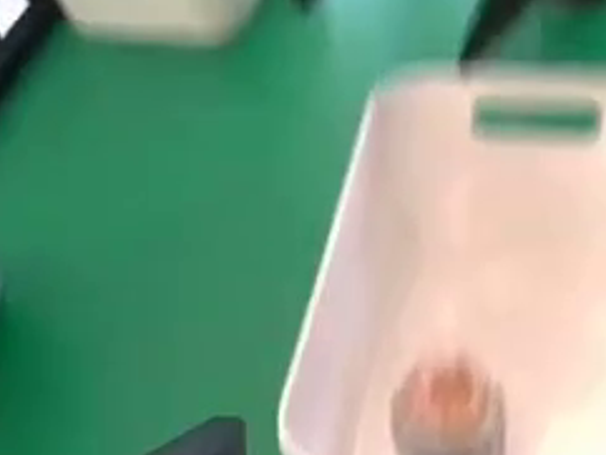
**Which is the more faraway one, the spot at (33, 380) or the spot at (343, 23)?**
the spot at (343, 23)

